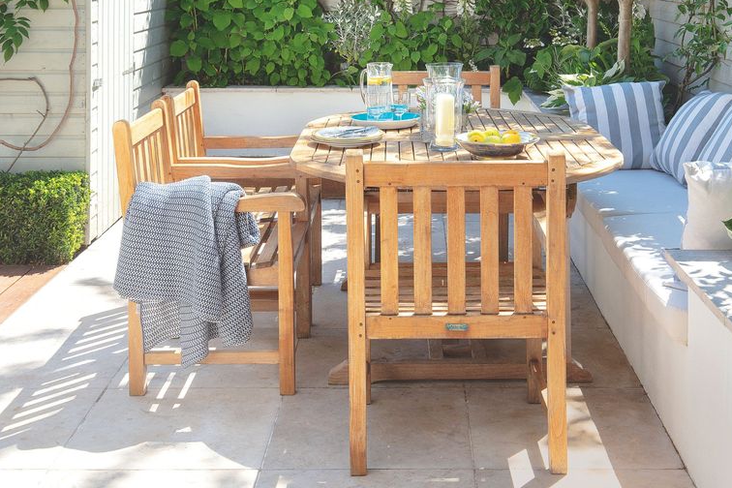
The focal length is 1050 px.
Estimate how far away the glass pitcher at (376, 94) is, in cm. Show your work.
Opposite edges: (375, 62), (378, 119)
Real span ≈ 23.1 cm
Apparent span = √((378 - 375)² + (119 - 62)²) = 57 px
Distance = focal length · real span / apparent span = 1050 · 23.1 / 57 = 425.5 cm
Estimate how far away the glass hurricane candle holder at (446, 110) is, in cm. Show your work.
Opposite edges: (443, 78), (443, 151)
Real span ≈ 25.9 cm
Apparent span = 151 - 78 = 73 px
Distance = focal length · real span / apparent span = 1050 · 25.9 / 73 = 372.5 cm
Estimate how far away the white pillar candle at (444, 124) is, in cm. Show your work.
Opposite edges: (445, 93), (444, 149)
Real span ≈ 19.6 cm
Apparent span = √((445 - 444)² + (149 - 93)²) = 56 px
Distance = focal length · real span / apparent span = 1050 · 19.6 / 56 = 367.5 cm
